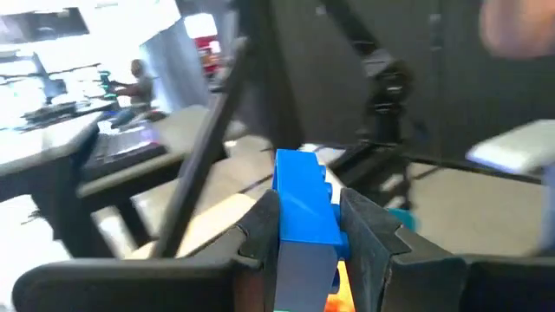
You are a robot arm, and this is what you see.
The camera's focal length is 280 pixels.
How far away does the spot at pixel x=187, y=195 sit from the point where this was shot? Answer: about 25cm
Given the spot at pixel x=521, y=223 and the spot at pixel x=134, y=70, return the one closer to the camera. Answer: the spot at pixel x=521, y=223
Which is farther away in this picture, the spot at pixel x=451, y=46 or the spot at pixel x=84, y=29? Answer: the spot at pixel x=84, y=29
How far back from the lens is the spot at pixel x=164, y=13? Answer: about 330cm
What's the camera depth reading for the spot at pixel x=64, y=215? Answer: about 49cm
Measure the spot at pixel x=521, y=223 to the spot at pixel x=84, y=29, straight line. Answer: about 417cm
